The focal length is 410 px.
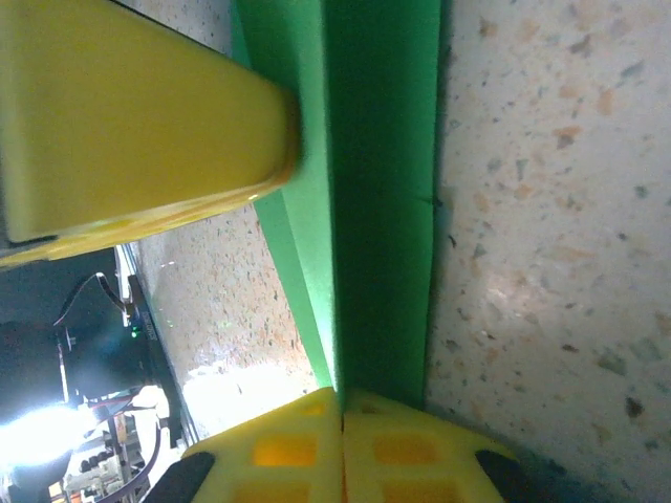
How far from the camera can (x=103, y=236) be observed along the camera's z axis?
2.63 inches

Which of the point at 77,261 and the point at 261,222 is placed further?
the point at 77,261

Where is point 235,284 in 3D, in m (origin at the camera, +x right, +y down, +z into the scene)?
(-0.043, 0.012, 0.173)

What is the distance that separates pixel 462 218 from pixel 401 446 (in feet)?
0.130

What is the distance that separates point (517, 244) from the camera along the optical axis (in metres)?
0.060

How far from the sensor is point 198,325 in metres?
0.244

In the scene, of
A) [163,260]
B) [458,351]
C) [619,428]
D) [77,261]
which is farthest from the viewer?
[77,261]

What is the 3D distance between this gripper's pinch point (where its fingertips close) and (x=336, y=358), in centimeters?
1.7

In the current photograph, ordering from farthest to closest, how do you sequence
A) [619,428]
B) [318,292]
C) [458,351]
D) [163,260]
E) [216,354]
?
1. [163,260]
2. [216,354]
3. [318,292]
4. [458,351]
5. [619,428]

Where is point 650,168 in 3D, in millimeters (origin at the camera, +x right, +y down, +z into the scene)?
(35, -10, 45)

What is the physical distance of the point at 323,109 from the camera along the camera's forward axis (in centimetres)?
7.4

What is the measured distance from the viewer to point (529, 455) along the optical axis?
6.3 centimetres

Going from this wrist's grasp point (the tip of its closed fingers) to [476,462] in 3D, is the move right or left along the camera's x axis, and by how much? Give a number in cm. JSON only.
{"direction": "right", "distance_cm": 1.9}

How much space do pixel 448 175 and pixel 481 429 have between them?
4.4 centimetres

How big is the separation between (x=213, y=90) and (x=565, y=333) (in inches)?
2.33

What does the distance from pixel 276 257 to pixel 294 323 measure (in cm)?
2.2

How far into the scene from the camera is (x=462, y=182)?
0.219 feet

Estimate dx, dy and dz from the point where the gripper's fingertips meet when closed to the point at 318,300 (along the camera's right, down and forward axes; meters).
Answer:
(-0.006, -0.024, 0.009)

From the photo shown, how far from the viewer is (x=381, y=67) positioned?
0.070 m

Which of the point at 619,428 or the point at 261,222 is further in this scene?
the point at 261,222

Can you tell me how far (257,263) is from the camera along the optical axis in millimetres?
148

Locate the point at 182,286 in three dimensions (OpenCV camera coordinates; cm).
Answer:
(-10.0, 2.0, 26.6)

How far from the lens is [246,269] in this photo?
0.159 meters

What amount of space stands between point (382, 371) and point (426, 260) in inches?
1.04

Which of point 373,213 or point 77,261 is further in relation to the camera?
point 77,261

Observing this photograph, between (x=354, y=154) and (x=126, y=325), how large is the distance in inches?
16.53

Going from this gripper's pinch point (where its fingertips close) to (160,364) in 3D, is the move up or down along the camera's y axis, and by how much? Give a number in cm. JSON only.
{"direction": "down", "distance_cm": 6.6}
